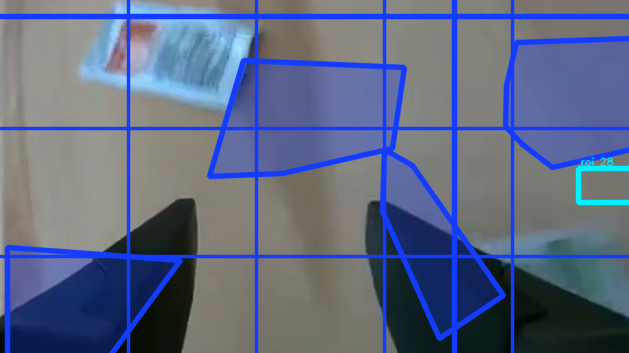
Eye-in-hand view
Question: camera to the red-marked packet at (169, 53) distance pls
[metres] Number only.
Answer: 0.165

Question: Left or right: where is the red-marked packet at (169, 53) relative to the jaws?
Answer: left

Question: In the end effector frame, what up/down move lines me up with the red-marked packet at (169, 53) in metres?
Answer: 0.028 up

